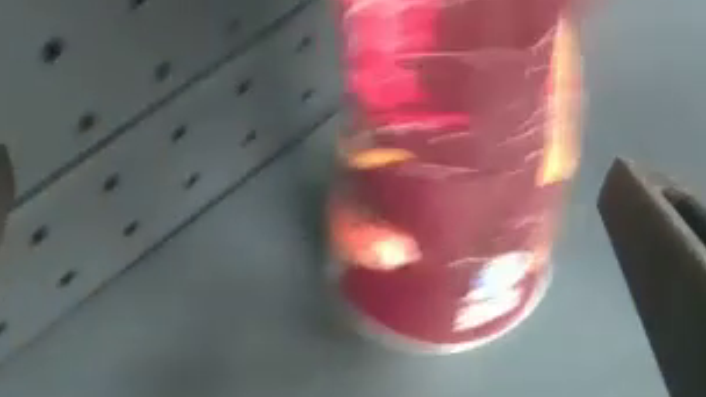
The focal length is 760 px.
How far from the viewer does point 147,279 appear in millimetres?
234

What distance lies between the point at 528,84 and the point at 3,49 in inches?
4.48

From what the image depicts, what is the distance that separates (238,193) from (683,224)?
0.164 m

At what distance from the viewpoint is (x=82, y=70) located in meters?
0.179

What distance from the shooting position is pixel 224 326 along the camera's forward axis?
8.94 inches

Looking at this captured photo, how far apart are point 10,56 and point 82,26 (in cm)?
1.9

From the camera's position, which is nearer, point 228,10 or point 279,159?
point 228,10

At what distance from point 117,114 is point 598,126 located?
0.563ft

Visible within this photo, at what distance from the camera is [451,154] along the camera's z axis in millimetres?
180

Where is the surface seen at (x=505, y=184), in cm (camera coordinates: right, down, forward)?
(3.5, -0.3, 18.7)

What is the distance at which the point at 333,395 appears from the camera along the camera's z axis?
217mm

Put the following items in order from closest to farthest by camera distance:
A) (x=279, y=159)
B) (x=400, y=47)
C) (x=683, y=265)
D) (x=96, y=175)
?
(x=683, y=265) < (x=400, y=47) < (x=96, y=175) < (x=279, y=159)

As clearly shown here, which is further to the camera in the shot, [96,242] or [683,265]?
[96,242]

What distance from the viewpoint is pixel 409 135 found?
0.180m

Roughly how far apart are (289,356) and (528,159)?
0.090 m

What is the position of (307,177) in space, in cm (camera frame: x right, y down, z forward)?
(-1.6, -0.7, 26.0)

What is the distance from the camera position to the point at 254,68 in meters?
0.227

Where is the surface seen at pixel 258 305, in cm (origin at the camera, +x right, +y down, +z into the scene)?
(-2.9, 3.3, 23.2)

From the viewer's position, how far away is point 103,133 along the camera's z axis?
7.70 inches

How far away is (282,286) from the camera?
236 mm

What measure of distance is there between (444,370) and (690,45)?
6.79 inches

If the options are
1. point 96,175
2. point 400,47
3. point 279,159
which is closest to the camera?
point 400,47

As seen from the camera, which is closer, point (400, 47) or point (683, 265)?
point (683, 265)
